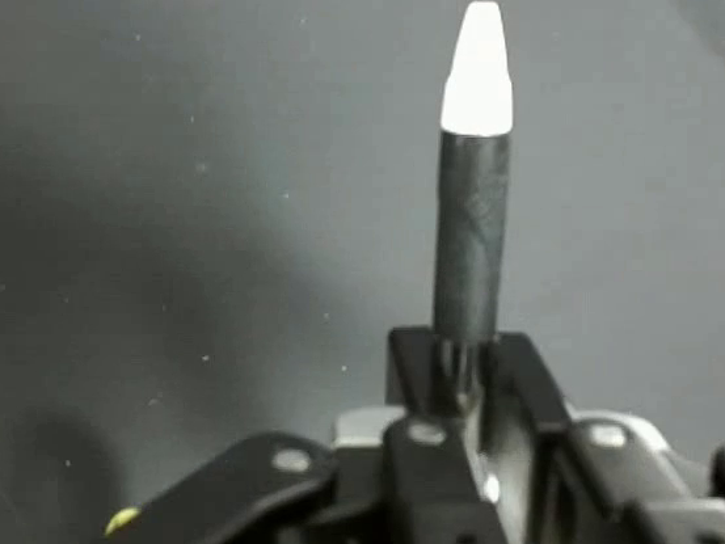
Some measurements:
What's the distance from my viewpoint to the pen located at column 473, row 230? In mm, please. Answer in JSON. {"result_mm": 161}
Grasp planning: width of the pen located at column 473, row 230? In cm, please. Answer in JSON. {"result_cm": 1.1}
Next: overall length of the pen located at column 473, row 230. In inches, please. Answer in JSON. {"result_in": 2.6}
